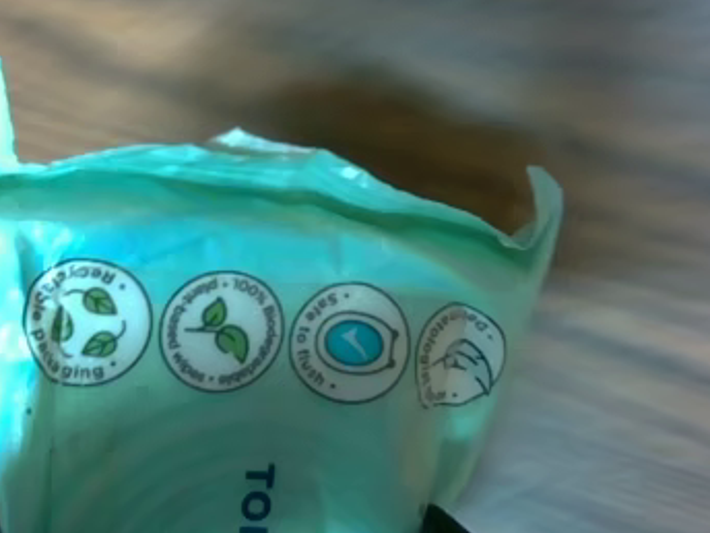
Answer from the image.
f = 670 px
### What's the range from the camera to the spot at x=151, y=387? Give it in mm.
67

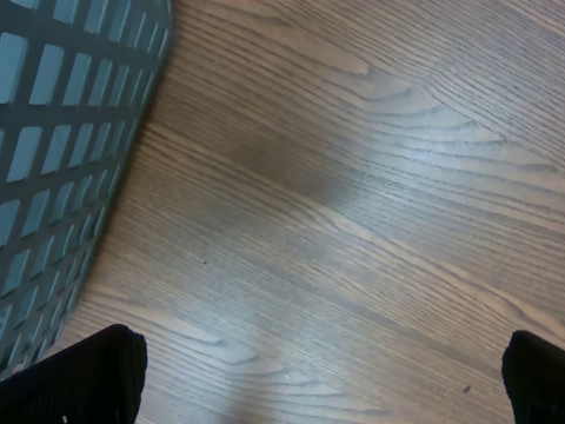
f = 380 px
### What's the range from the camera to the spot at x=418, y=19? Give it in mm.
296

